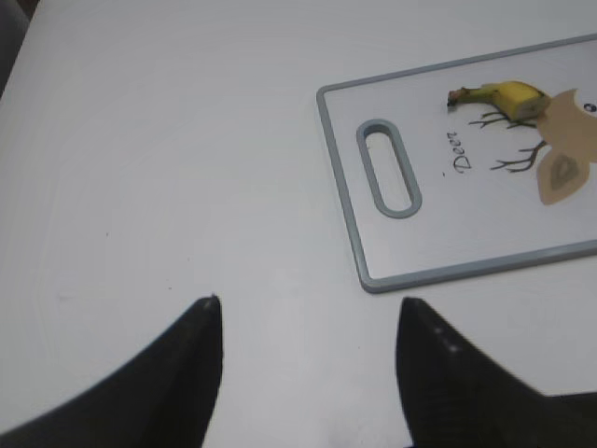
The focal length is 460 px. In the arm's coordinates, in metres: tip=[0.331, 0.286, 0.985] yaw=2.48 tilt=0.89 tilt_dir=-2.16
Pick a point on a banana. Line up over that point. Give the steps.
Banana: pixel (520, 102)
Going straight down, the gripper lands at: (331, 421)
Error right in the image ≈ 0.169 m
Error up in the image ≈ 0.252 m
Image right, in the arm's axes = (cos(yaw), sin(yaw)) = (cos(2.48), sin(2.48)) = (-0.789, 0.614)
Image up, in the arm's axes = (-sin(yaw), cos(yaw)) = (-0.614, -0.789)
Move = error right * image right + error up * image up = 0.169 * (-0.789, 0.614) + 0.252 * (-0.614, -0.789) = (-0.288, -0.095) m
Target = tip + move = (0.331, 0.286) + (-0.288, -0.095) = (0.043, 0.191) m
Length of the move = sqrt((-0.288)^2 + (-0.095)^2) = 0.303 m
Lined up before moving (within 0.02 m)? 0.303 >= 0.02, so no
